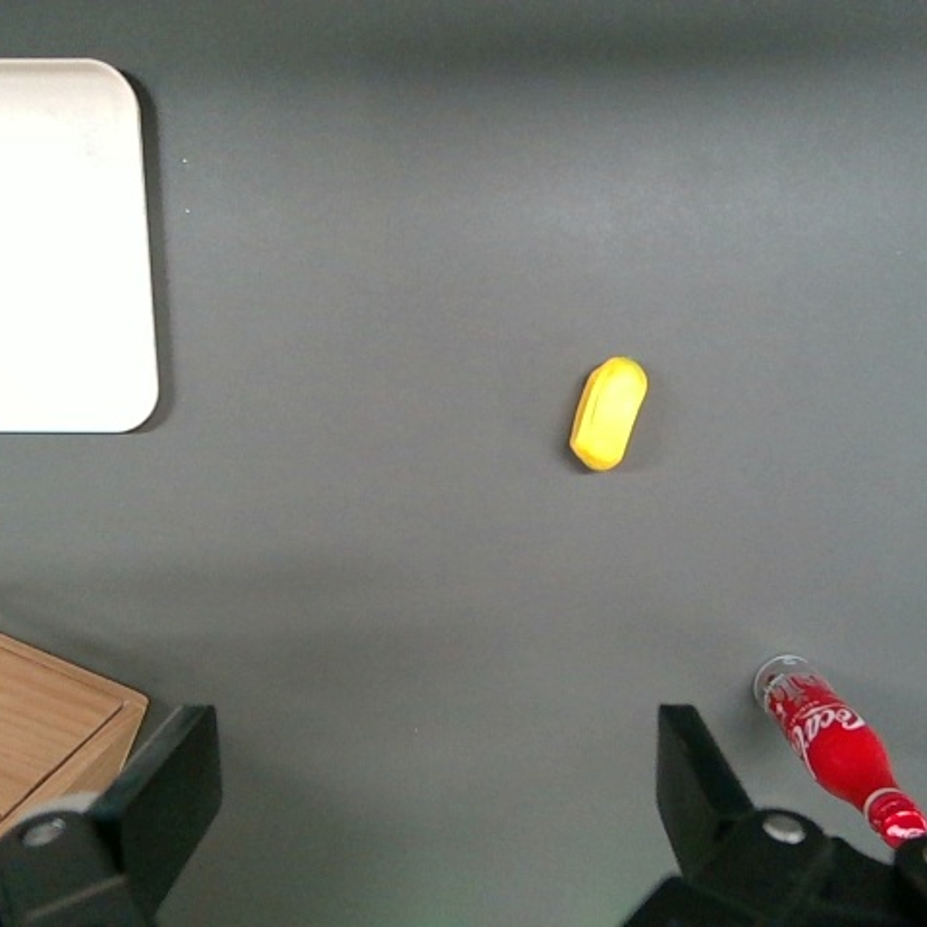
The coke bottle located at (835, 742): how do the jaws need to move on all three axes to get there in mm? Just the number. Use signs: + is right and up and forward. [243, -170, 311]
